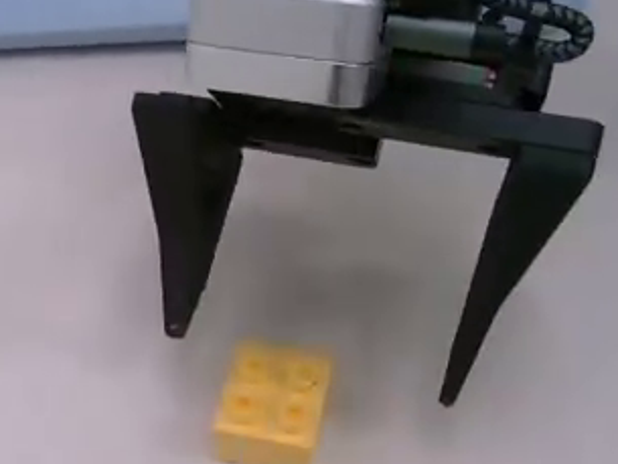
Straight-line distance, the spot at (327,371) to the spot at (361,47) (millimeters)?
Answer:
That's roughly 115 mm.
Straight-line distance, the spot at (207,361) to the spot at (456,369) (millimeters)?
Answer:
That's roughly 93 mm.
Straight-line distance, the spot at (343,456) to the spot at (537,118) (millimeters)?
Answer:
That's roughly 119 mm.
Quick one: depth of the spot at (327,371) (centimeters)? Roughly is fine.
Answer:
26 cm or so.
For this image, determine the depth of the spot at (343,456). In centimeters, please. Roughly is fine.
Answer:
I'd estimate 26 cm.
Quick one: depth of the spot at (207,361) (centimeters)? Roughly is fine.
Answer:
Approximately 29 cm.
